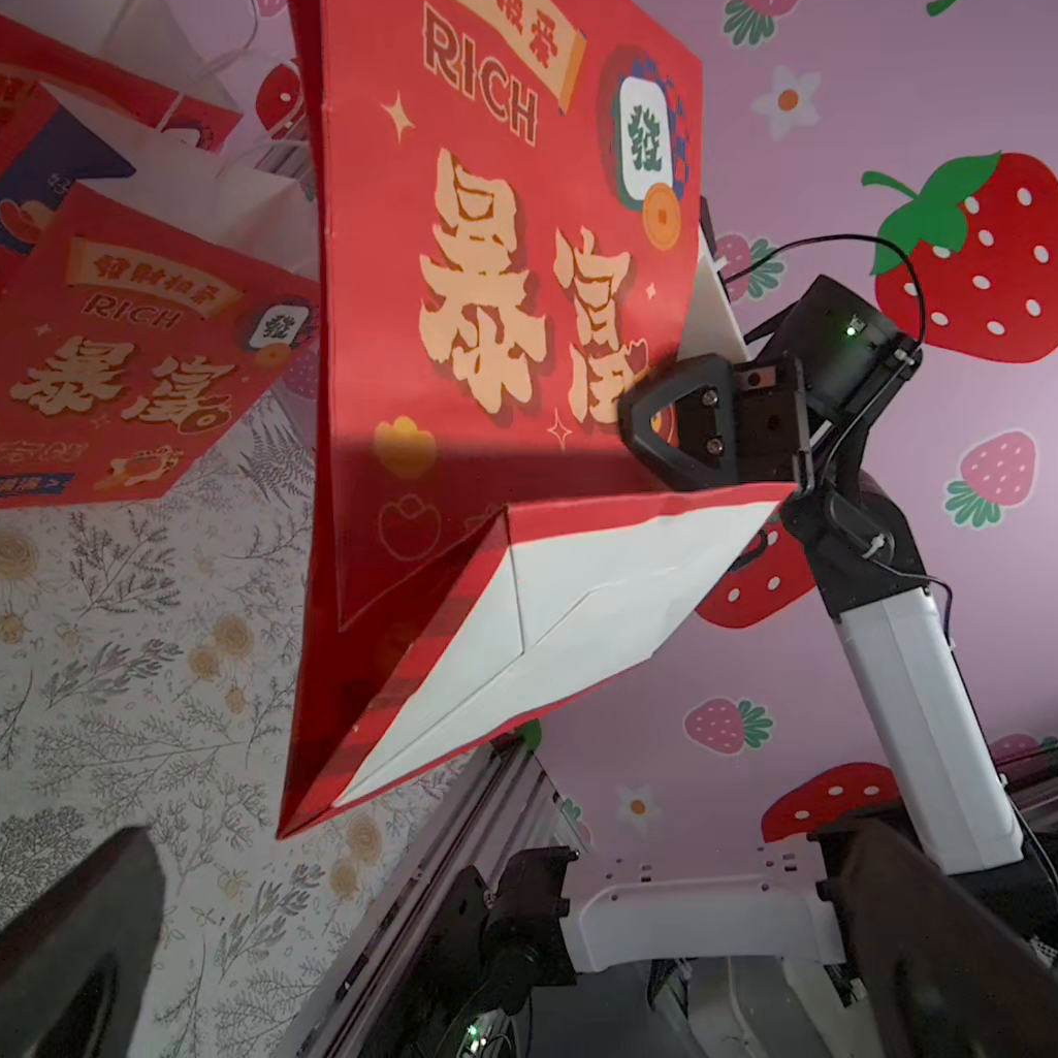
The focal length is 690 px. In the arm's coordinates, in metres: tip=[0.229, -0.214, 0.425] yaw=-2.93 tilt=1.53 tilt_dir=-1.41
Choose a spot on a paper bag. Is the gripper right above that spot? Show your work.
Paper bag: pixel (512, 565)
Where the gripper would land: left of the image
Error right in the image ≈ -0.001 m
Error up in the image ≈ 0.061 m
Image right, in the arm's axes = (cos(yaw), sin(yaw)) = (cos(-2.93), sin(-2.93)) = (-0.978, -0.210)
Image up, in the arm's axes = (-sin(yaw), cos(yaw)) = (0.210, -0.978)
Move = error right · image right + error up · image up = -0.001 · (-0.978, -0.210) + 0.061 · (0.210, -0.978) = (0.014, -0.059) m
Target = tip + move = (0.229, -0.214) + (0.014, -0.059) = (0.243, -0.273) m
Length of the move = √(0.014² + (-0.059)²) = 0.061 m
Lined up (within 0.02 m)? 0.061 ≥ 0.02, so no
